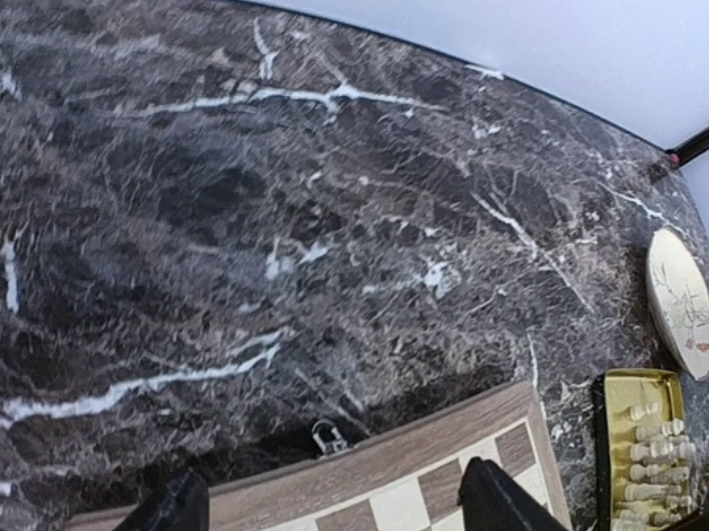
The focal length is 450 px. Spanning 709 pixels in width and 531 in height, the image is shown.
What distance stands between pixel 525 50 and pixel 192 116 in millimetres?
402

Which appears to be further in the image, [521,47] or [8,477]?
[521,47]

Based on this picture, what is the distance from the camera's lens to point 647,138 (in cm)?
70.7

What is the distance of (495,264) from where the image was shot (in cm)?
34.7

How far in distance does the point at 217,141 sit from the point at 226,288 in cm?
9.9

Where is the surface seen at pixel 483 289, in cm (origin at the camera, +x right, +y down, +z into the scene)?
(9.7, 1.8, 33.0)

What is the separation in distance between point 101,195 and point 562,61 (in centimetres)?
53.3

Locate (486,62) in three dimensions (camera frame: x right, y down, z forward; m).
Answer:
(0.158, -0.237, 0.482)

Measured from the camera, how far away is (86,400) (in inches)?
7.32

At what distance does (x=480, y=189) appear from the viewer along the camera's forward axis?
1.220ft

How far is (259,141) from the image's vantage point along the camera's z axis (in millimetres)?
287

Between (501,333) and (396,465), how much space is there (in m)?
0.145

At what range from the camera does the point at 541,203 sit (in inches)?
16.13

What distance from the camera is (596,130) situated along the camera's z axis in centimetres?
55.2

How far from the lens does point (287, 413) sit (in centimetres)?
23.2

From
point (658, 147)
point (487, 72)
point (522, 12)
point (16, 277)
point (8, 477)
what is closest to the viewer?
point (8, 477)

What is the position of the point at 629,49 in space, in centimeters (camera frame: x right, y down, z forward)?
(37.0, -28.1, 47.6)

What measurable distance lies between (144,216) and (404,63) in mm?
281

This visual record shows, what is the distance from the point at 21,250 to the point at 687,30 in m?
0.743

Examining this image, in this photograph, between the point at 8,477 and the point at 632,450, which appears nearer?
the point at 8,477

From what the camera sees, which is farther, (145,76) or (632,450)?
(632,450)

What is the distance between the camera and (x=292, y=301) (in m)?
0.257

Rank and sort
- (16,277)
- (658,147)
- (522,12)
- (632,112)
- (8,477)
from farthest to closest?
(658,147), (632,112), (522,12), (16,277), (8,477)
